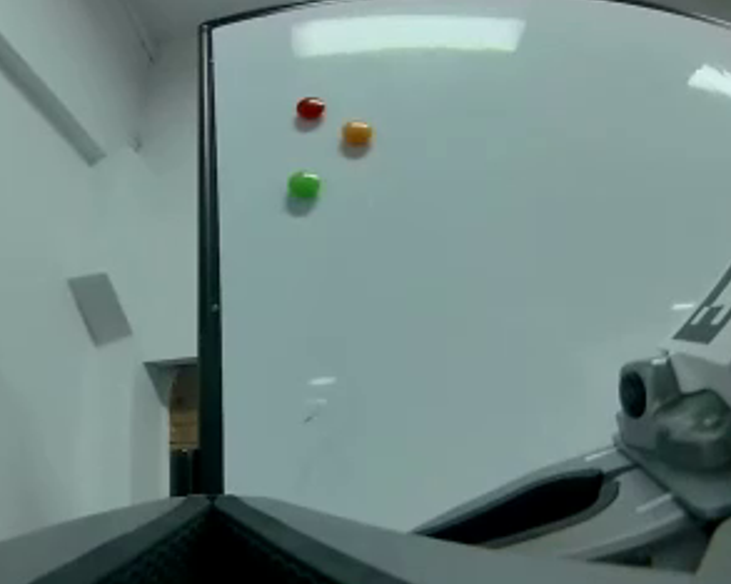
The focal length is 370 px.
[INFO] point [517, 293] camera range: 12.3 inches
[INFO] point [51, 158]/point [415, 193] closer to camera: Point [415, 193]
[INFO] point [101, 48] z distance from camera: 41.9 inches
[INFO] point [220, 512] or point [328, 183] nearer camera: Point [220, 512]
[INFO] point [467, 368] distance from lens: 11.3 inches
